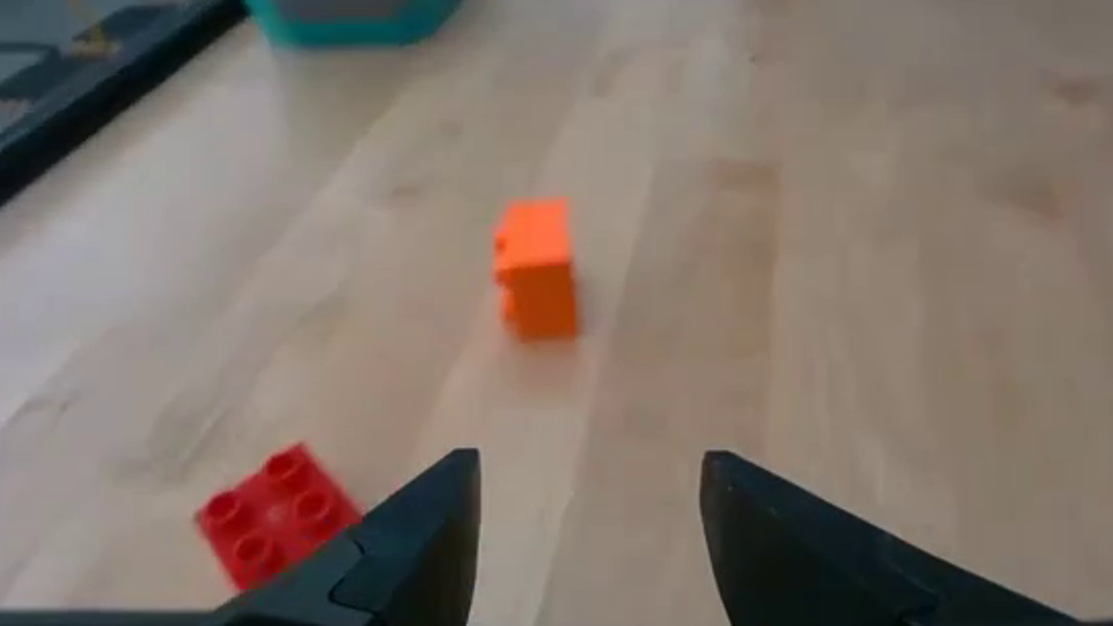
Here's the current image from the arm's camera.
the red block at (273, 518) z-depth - 156 mm
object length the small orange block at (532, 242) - 44 mm
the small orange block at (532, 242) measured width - 22 mm
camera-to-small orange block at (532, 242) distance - 199 mm
